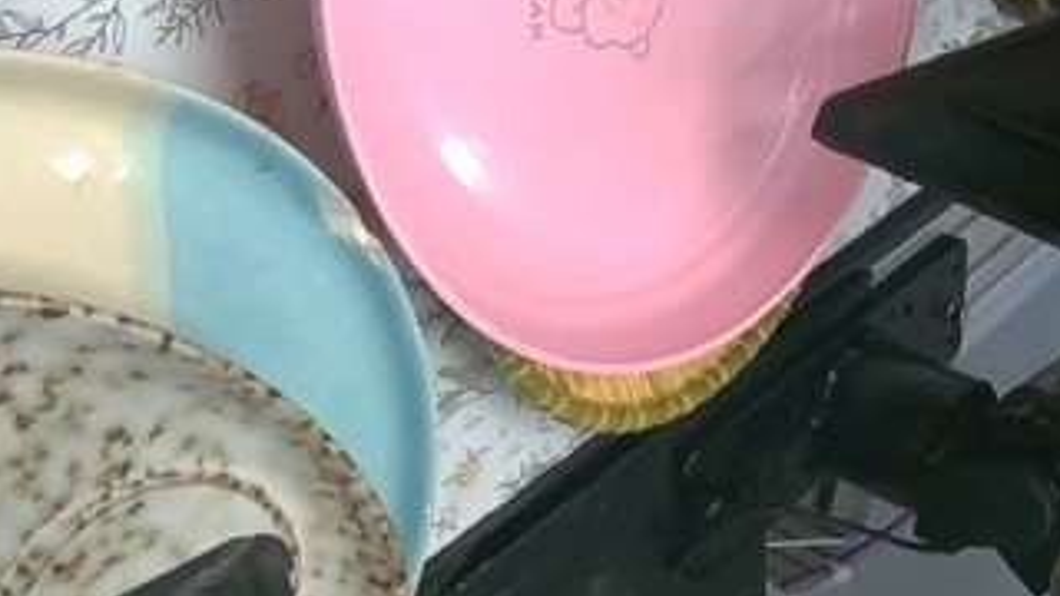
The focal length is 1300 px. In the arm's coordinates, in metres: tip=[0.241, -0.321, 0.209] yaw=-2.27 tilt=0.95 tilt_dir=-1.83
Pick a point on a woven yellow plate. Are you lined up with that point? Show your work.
Woven yellow plate: pixel (614, 405)
Where the gripper would land if lowered straight down: (34, 255)
Offset right in the image ≈ 0.175 m
Offset up in the image ≈ -0.117 m
Image right, in the arm's axes = (cos(yaw), sin(yaw)) = (cos(-2.27), sin(-2.27)) = (-0.644, -0.765)
Image up, in the arm's axes = (-sin(yaw), cos(yaw)) = (0.765, -0.644)
Move = offset right × image right + offset up × image up = 0.175 × (-0.644, -0.765) + (-0.117) × (0.765, -0.644) = (-0.202, -0.059) m
Goal = tip + move = (0.241, -0.321) + (-0.202, -0.059) = (0.039, -0.380) m
Distance to move = √((-0.202)² + (-0.059)²) = 0.210 m
Lined up (within 0.02 m)? 0.210 ≥ 0.02, so no
